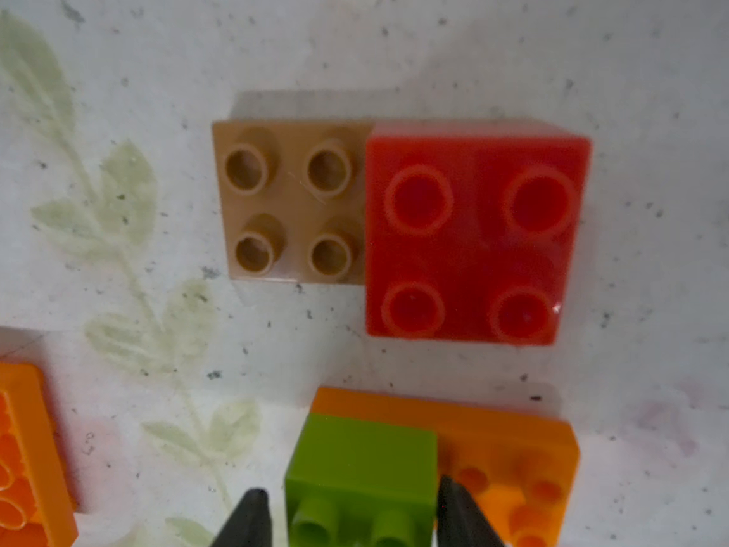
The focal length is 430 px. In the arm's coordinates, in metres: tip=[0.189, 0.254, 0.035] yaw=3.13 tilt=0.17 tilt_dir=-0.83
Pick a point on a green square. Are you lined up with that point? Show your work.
Green square: at (358, 475)
Where the gripper would land: (352, 511)
Offset right in the picture: about 0.001 m
Offset up in the picture: about 0.010 m
Picture right, in the arm's axes = (cos(yaw), sin(yaw)) = (cos(3.13), sin(3.13)) = (-1.000, 0.012)
Picture up, in the arm's axes = (-sin(yaw), cos(yaw)) = (-0.012, -1.000)
Move = offset right * picture right + offset up * picture up = 0.001 * (-1.000, 0.012) + 0.010 * (-0.012, -1.000) = (-0.001, -0.010) m
New position = tip + move = (0.189, 0.254) + (-0.001, -0.010) = (0.188, 0.244) m
Distance to move = sqrt((-0.001)^2 + (-0.010)^2) = 0.010 m
Lined up (within 0.02 m)? 0.010 < 0.02, so yes
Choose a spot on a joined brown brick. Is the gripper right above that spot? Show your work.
Joined brown brick: at (286, 199)
Where the gripper would land: (352, 511)
Offset right in the picture: about -0.016 m
Offset up in the picture: about 0.063 m
Picture right, in the arm's axes = (cos(yaw), sin(yaw)) = (cos(3.13), sin(3.13)) = (-1.000, 0.012)
Picture up, in the arm's axes = (-sin(yaw), cos(yaw)) = (-0.012, -1.000)
Move = offset right * picture right + offset up * picture up = -0.016 * (-1.000, 0.012) + 0.063 * (-0.012, -1.000) = (0.015, -0.063) m
New position = tip + move = (0.189, 0.254) + (0.015, -0.063) = (0.204, 0.191) m
Distance to move = sqrt(0.015^2 + (-0.063)^2) = 0.065 m
Lined up (within 0.02 m)? 0.065 >= 0.02, so no
